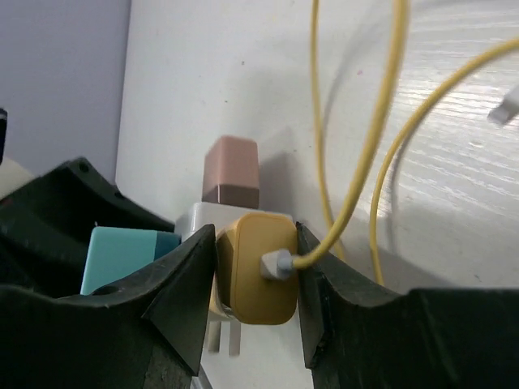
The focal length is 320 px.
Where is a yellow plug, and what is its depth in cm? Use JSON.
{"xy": [258, 300], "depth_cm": 12.2}
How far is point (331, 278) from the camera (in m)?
0.085
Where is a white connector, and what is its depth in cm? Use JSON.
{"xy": [507, 109], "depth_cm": 10.7}
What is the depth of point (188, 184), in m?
0.345
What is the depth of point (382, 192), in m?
0.146
